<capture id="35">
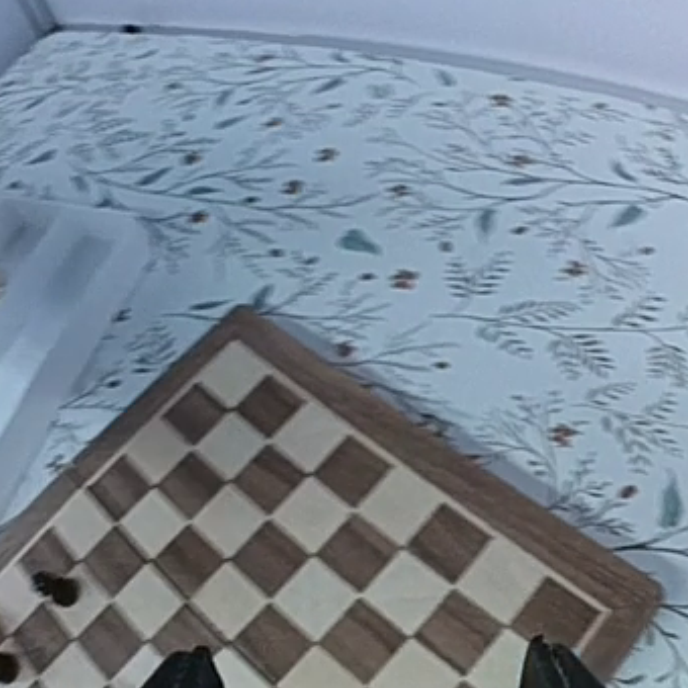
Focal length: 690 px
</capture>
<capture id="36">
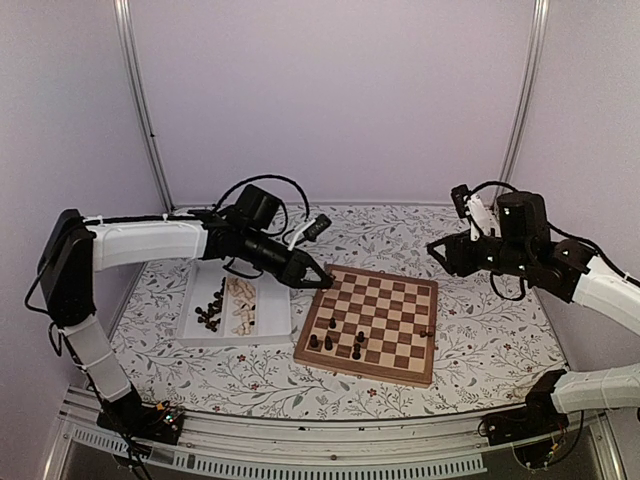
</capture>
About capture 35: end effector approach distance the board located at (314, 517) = 7.6 in
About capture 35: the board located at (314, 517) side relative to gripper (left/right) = left
